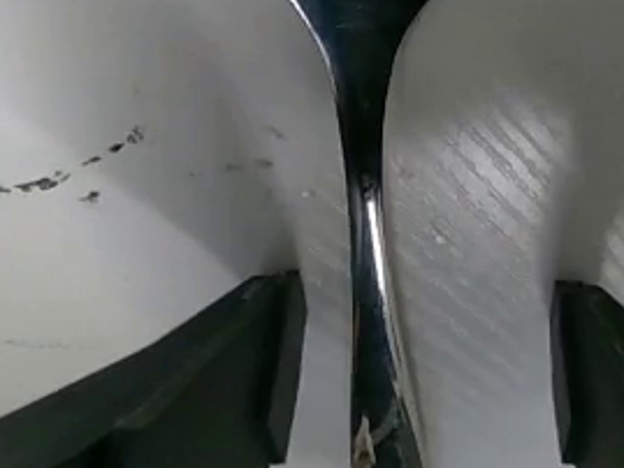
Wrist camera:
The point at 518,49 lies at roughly 11.7 cm from the camera.
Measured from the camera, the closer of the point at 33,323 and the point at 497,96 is the point at 497,96.
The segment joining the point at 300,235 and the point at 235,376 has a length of 3.2 cm.
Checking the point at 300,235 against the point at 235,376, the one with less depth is the point at 235,376.
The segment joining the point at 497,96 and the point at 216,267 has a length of 5.5 cm.
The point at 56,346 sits 16.9 cm from the camera.
